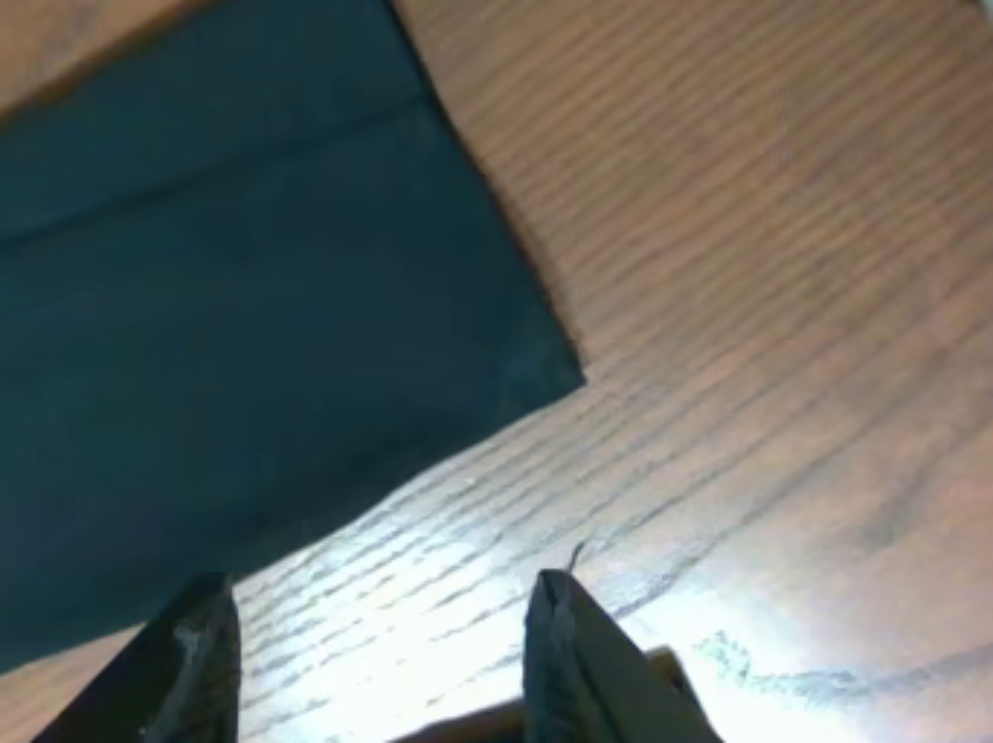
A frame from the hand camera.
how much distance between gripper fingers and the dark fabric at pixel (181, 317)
16.5 centimeters.
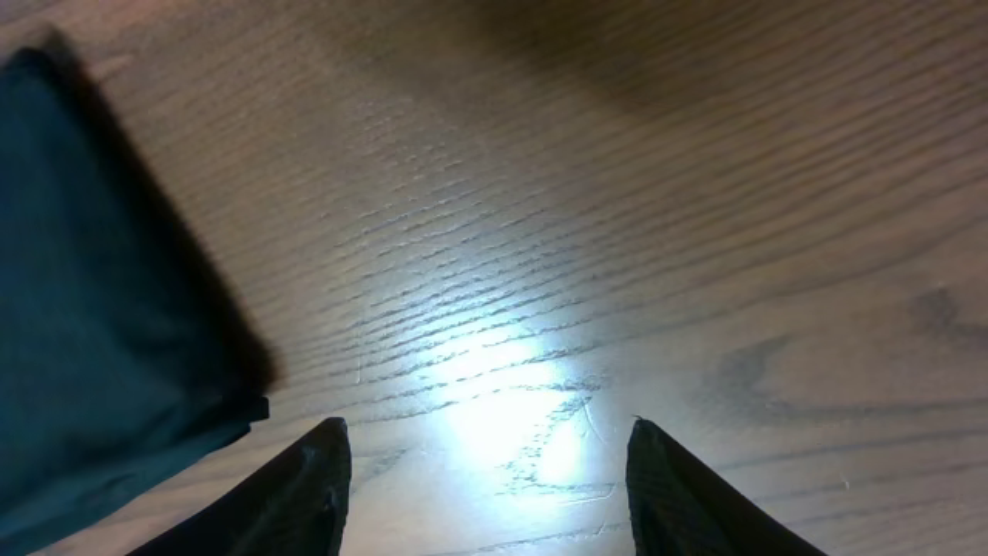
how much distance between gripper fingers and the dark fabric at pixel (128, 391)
17.4 centimeters.
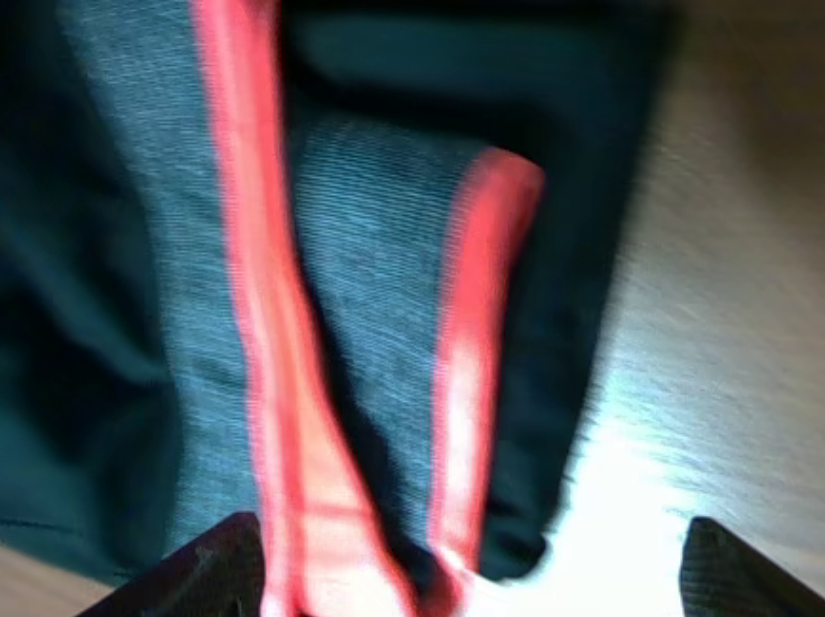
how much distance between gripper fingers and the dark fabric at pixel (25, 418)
15.5 centimeters.
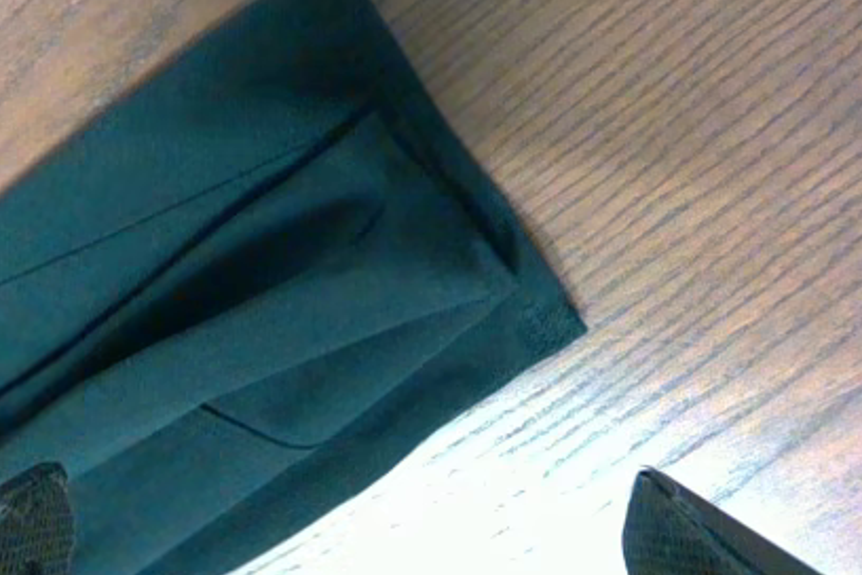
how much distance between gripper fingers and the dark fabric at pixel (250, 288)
11.8 centimeters.
